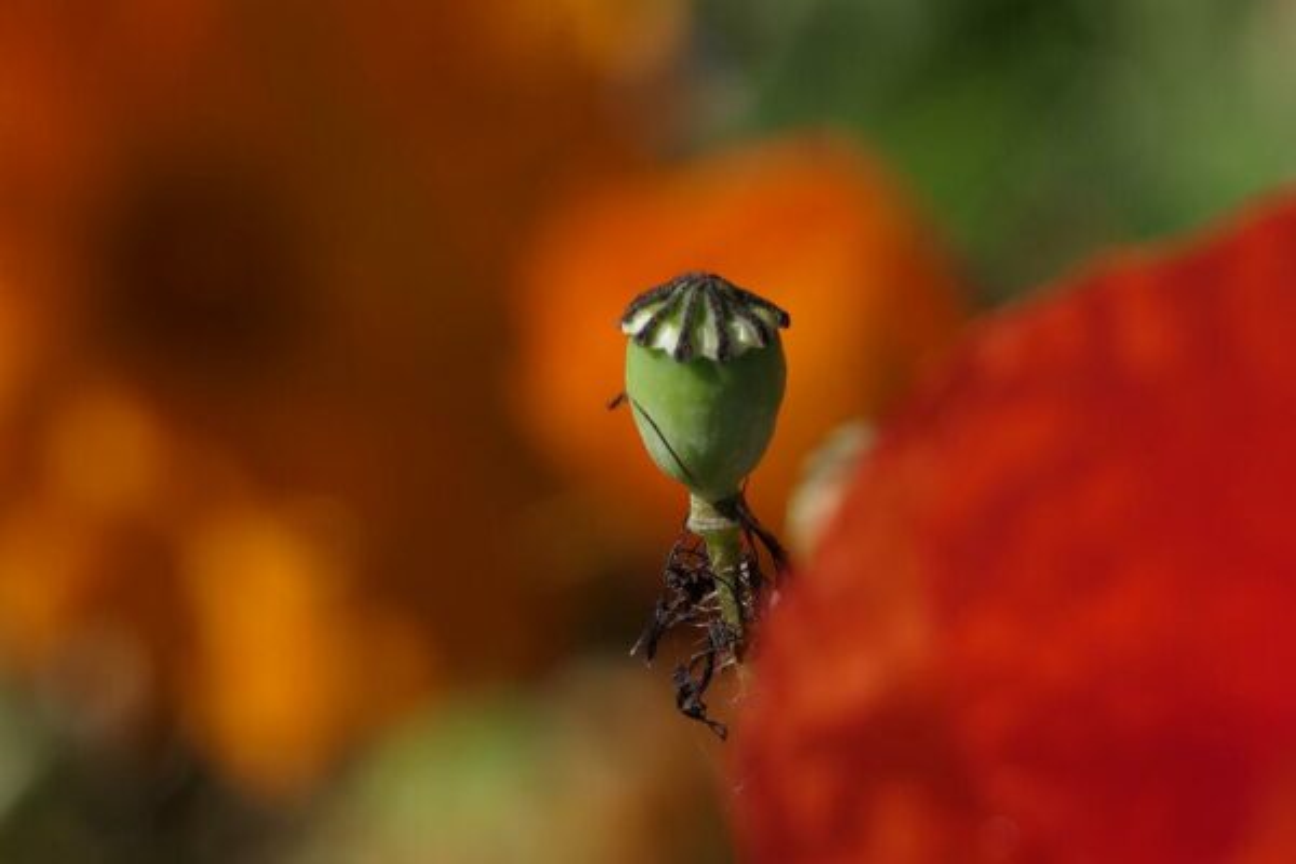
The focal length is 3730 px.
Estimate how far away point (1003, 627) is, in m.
0.261
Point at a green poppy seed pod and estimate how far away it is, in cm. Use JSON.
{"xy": [705, 379], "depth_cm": 26.3}
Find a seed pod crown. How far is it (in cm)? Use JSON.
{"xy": [703, 318], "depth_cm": 26.2}
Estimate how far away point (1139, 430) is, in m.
0.261
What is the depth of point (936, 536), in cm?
26.2
